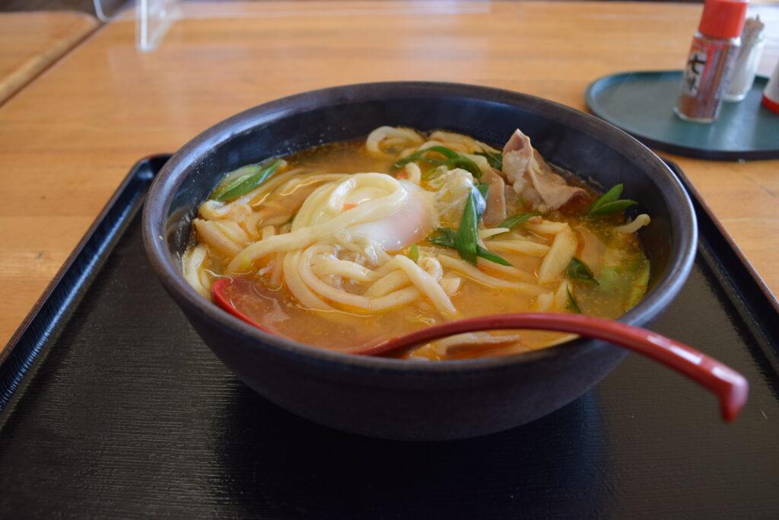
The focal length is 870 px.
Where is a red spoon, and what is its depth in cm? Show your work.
Location: (577, 325)
Edges: (211, 290), (748, 384)
Size in pixels = √((748 − 211)² + (384 − 290)²) = 545 px
Physical size ≈ 17.6 cm
Distance from the camera = focal length × physical size / size in pixels = 870 × 17.6 / 545 = 28.1 cm
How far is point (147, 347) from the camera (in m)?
0.390
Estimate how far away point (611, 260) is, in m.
0.403
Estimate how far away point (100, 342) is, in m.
0.393
